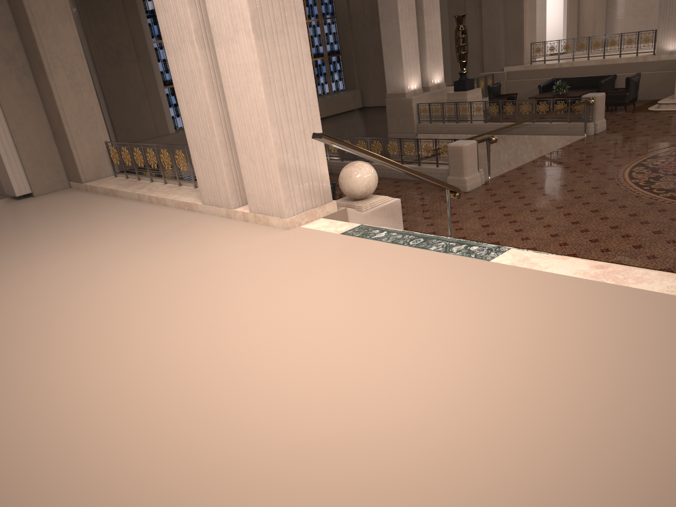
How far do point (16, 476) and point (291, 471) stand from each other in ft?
4.95

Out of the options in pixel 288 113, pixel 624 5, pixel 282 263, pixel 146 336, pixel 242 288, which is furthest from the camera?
pixel 624 5

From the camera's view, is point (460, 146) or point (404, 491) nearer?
point (404, 491)

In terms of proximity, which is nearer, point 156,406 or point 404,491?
point 404,491

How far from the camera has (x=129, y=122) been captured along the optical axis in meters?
18.7

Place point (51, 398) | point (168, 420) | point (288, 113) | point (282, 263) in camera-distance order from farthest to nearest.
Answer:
point (288, 113), point (282, 263), point (51, 398), point (168, 420)

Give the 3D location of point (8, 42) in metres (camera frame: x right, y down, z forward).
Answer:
(-5.43, -3.45, 10.35)

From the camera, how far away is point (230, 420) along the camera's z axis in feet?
10.7

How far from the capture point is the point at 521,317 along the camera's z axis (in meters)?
3.94

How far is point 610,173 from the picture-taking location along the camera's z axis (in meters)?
10.5

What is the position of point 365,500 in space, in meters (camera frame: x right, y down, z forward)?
(0.12, 1.08, 2.53)

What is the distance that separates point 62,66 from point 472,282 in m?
8.61

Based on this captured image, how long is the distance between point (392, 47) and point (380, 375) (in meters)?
14.9

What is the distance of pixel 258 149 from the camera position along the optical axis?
259 inches

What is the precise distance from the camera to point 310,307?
15.1 feet

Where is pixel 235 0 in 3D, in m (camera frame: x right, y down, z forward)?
(-0.98, -2.40, 6.04)

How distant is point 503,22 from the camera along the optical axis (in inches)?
774

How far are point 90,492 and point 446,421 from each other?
1.81 metres

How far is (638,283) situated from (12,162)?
1020cm

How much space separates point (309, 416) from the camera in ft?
10.5

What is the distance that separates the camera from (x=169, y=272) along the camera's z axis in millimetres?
5862

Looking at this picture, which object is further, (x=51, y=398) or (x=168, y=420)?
(x=51, y=398)

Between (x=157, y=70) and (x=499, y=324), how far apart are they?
17.8m
